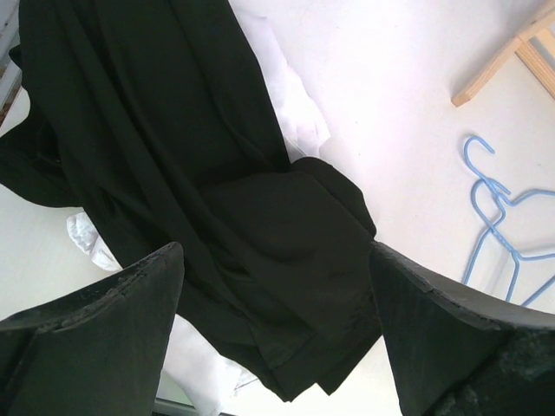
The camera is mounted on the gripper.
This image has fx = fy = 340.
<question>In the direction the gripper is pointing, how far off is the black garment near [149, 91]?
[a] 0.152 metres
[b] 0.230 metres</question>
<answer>[a] 0.152 metres</answer>
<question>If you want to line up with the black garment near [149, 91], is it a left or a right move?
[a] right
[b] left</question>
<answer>[b] left</answer>
